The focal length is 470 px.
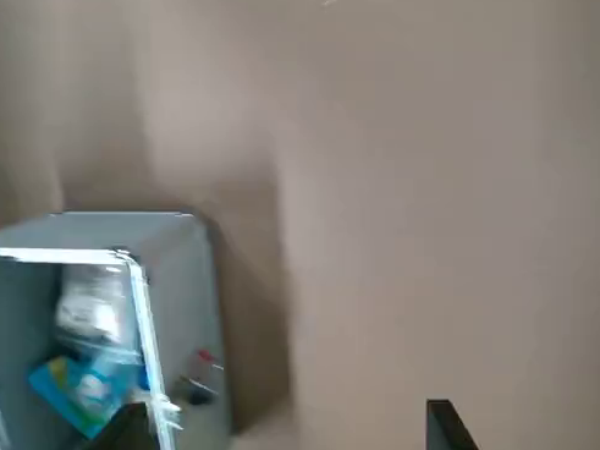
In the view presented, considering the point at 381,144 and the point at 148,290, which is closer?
the point at 148,290

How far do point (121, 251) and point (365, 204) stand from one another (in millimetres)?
190

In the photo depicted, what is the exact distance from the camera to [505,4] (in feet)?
1.07

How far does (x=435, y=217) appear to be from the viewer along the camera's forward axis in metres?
0.38

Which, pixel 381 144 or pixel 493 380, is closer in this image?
pixel 381 144

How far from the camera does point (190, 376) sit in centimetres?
37.9

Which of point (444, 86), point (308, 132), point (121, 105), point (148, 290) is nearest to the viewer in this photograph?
point (148, 290)

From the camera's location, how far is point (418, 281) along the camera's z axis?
397 millimetres

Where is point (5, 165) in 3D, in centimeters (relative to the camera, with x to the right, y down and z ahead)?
(-27.6, -5.5, 45.4)

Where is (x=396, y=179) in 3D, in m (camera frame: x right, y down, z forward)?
(0.077, -0.036, 0.377)

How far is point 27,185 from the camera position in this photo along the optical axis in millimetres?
455

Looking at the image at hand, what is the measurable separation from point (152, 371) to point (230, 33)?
0.26 m

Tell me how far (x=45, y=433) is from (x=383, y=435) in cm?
31.6

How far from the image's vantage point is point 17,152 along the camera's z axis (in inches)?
17.59

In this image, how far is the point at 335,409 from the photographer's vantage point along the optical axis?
45.0 centimetres

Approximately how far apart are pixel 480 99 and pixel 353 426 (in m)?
0.32

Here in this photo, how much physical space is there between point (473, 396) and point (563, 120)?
0.25 m

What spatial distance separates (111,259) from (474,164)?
10.69 inches

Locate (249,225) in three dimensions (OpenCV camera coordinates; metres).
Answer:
(-0.044, 0.001, 0.416)

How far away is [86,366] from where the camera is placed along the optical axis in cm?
44.9

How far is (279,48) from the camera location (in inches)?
14.56

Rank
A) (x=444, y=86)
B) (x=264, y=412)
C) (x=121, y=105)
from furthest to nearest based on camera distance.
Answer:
(x=264, y=412), (x=121, y=105), (x=444, y=86)
